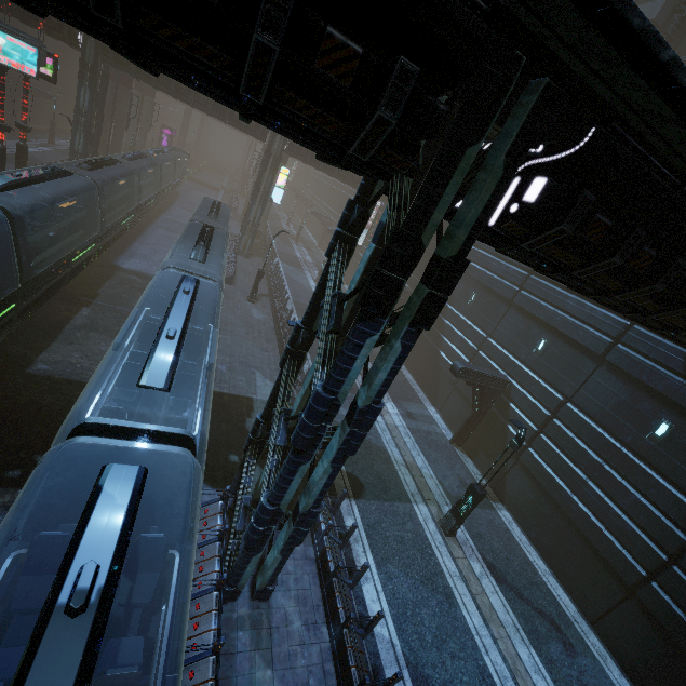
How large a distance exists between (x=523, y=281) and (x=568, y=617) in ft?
49.8

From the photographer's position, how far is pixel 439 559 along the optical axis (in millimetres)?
12622

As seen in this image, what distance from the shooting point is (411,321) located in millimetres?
5704

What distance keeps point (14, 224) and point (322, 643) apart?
1594 cm

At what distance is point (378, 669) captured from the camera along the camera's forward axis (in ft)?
29.0

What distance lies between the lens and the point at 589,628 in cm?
1282

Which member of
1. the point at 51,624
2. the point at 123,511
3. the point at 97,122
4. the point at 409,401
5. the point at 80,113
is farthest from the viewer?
the point at 97,122

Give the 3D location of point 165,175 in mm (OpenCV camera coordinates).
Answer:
(-20132, -19076, 39306)

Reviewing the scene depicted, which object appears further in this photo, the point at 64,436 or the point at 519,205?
the point at 64,436

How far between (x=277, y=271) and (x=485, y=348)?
65.2 feet

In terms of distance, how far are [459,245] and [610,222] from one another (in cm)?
236

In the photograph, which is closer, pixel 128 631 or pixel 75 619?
pixel 75 619

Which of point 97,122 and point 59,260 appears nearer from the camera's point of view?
point 59,260

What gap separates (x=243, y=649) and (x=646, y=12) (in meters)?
46.1

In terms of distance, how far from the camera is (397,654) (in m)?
9.31

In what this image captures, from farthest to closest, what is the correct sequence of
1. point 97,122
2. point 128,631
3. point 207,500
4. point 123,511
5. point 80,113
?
point 97,122 → point 80,113 → point 207,500 → point 128,631 → point 123,511

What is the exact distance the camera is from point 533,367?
57.9 feet

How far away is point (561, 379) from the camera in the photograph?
16.2m

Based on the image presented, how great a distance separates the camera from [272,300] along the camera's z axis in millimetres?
26206

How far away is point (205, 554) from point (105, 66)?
1361 inches

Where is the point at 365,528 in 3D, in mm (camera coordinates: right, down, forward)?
(817, 6641, 12390)

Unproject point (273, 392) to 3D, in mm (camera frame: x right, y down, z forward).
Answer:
(-1801, 1289, 9030)

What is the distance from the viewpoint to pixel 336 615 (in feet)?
29.5
